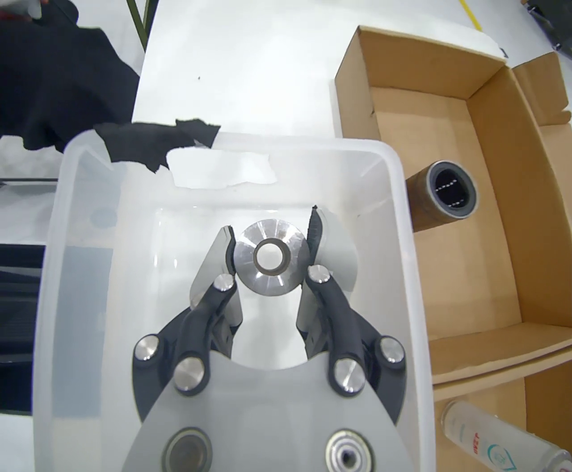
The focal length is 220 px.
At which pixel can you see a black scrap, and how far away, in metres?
(152, 138), 0.119 metres

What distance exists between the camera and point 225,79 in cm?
25.1

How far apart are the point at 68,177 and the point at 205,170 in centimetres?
7.6

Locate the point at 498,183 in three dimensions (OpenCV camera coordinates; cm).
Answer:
(27.9, -5.3, 25.1)

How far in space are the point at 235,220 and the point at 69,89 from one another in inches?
9.43

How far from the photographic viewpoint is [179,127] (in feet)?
0.384

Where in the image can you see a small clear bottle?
(487, 443)

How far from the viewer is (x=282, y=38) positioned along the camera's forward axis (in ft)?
0.910

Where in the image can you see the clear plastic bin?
(393, 179)

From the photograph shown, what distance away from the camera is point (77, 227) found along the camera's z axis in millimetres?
112

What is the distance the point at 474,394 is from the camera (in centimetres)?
19.7

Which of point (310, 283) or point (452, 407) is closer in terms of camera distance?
point (310, 283)

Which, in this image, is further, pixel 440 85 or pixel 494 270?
pixel 440 85

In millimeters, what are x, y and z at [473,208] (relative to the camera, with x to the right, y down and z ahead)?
(157, -13, 163)

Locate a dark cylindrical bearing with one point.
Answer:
[442,194]

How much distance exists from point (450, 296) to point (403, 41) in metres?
0.278

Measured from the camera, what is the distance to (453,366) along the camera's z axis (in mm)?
144

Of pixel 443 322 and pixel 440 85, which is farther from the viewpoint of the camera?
pixel 440 85

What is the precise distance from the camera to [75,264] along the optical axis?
0.362 feet

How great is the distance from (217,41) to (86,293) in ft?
1.026

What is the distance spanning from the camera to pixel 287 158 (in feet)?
0.463
